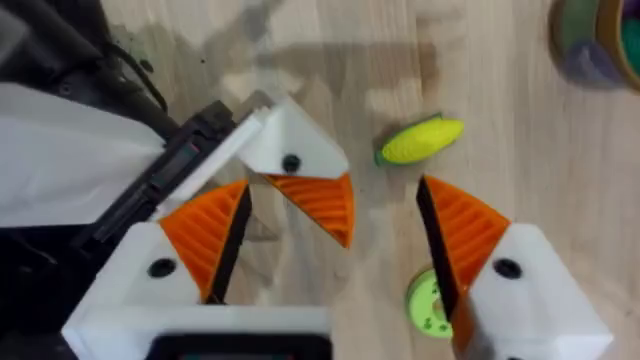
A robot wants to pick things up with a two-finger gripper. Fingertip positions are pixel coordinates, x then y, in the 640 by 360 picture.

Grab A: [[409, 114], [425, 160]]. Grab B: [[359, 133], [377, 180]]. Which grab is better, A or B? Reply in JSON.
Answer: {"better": "A", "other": "off_balance"}

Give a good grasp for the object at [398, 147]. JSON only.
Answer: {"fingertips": [[406, 114], [423, 162]]}

